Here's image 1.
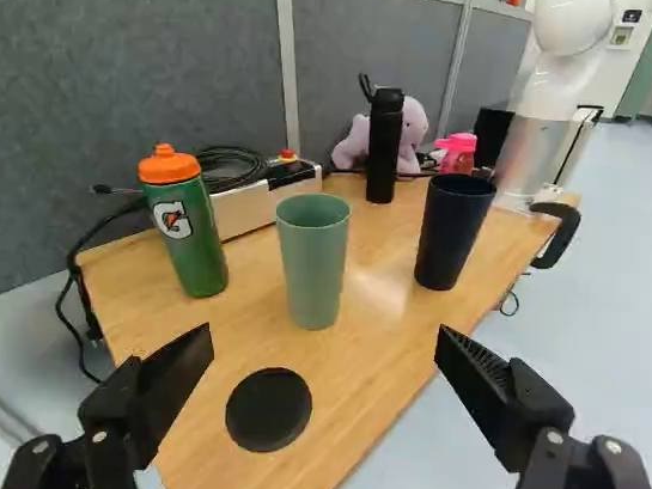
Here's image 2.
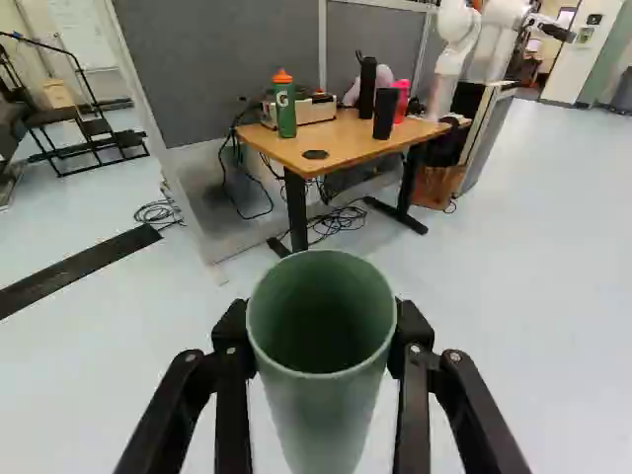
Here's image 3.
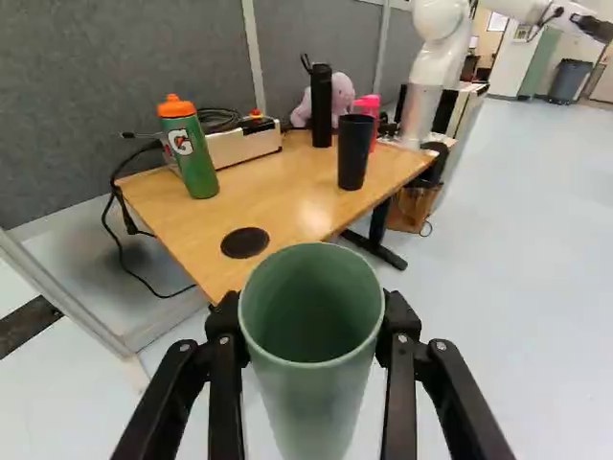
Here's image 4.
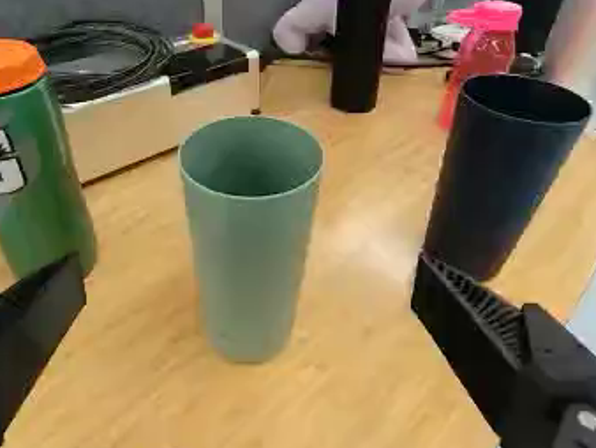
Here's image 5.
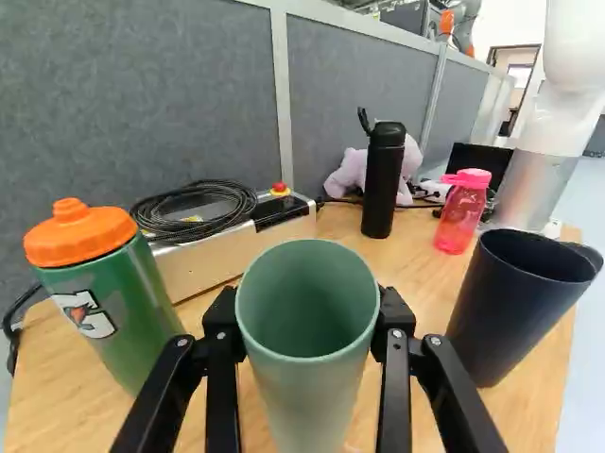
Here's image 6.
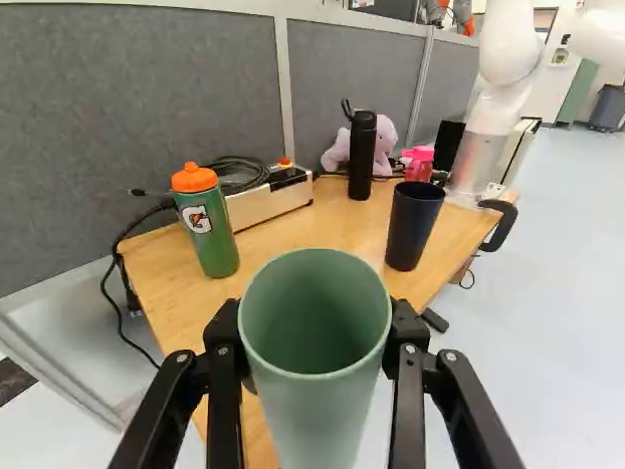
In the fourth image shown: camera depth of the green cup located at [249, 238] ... 234 millimeters
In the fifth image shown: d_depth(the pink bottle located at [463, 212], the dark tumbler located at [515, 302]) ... 246 millimeters
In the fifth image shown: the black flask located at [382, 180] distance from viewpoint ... 474 millimeters
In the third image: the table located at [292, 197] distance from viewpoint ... 572 millimeters
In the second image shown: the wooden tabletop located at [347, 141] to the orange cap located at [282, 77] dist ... 315 millimeters
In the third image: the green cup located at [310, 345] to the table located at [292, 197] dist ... 427 millimeters
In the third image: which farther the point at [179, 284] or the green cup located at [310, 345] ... the point at [179, 284]
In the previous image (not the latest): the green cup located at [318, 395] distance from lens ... 110 millimeters
